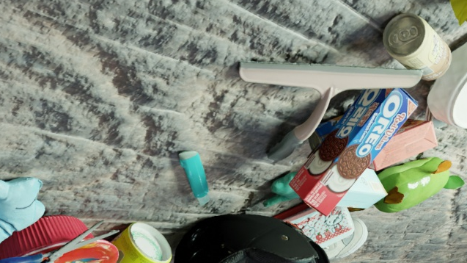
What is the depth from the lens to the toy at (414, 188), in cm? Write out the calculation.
Edges: (374, 205), (457, 175)
Physical size parallel to the image plane ~ 17.4 cm
Size in pixels = sqrt((457 - 374)**2 + (205 - 175)**2) = 88 px
Focal length ~ 670 px
Distance from the camera = focal length * physical size / size in pixels = 670 * 17.4 / 88 = 132.5 cm
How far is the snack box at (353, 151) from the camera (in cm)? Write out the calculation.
Edges: (401, 88), (305, 203)
Physical size parallel to the image plane ~ 21.2 cm
Size in pixels = sqrt((401 - 305)**2 + (203 - 88)**2) = 150 px
Distance from the camera = focal length * physical size / size in pixels = 670 * 21.2 / 150 = 94.7 cm
